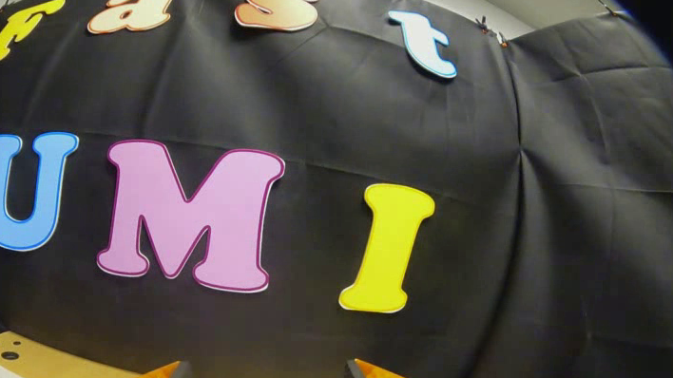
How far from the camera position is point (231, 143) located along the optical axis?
543 mm

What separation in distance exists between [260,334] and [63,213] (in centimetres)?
50.6

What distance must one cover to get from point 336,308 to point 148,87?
25.38 inches

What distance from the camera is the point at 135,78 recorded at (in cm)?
49.2

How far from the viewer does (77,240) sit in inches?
17.03

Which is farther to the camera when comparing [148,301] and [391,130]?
[391,130]

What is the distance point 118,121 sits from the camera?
477 millimetres

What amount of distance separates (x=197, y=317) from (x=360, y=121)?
0.56 m

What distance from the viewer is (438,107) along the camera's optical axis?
0.69 metres

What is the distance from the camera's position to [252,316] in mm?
529

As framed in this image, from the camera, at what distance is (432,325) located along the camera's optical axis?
2.139 ft

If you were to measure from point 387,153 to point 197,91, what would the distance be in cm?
40.8

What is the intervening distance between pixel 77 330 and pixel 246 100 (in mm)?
675

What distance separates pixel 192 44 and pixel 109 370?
856 millimetres

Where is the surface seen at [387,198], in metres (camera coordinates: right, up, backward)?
(0.106, -0.019, -0.628)

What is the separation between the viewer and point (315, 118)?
596 mm

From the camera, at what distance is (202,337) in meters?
0.49

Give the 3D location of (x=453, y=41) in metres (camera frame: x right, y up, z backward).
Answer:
(0.371, 0.497, -0.755)

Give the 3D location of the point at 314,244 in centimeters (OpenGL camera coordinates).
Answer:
(-4.2, -12.1, -57.8)

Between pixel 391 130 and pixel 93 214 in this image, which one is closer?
pixel 93 214
